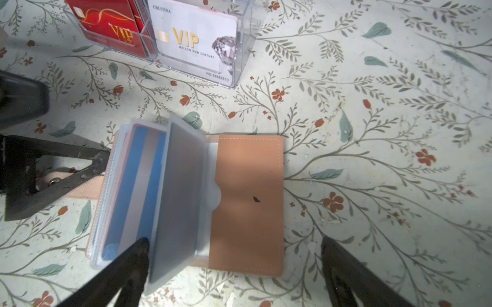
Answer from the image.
[request] Compared to the thin credit card at <132, 216>, which way vertically is the white VIP card at <195, 32> in the image, down or up?
[reply] Up.
[request] Alignment check: must the thin credit card at <132, 216> move left or right in the picture to be in line with the fixed gripper?
[reply] Right.
[request] So, are my fingers currently right of the white VIP card at <195, 32>?
[reply] Yes.
